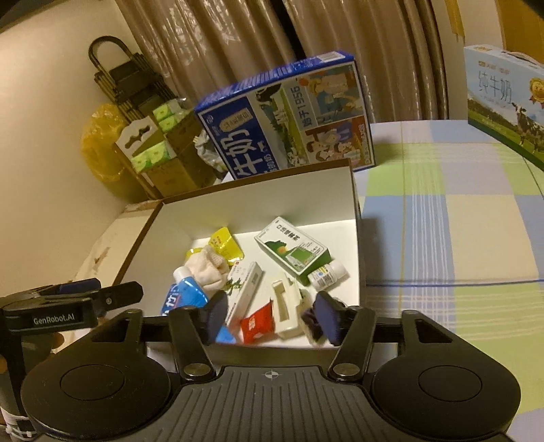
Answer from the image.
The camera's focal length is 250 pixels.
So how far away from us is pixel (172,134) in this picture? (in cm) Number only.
109.2
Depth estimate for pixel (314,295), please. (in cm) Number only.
33.9
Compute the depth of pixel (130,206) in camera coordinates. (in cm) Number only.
155.6
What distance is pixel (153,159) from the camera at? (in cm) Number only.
111.0
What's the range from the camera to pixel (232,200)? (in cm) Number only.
41.7
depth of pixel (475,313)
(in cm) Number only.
22.8
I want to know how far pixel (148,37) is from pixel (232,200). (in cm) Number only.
190.1
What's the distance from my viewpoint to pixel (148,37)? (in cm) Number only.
131.3
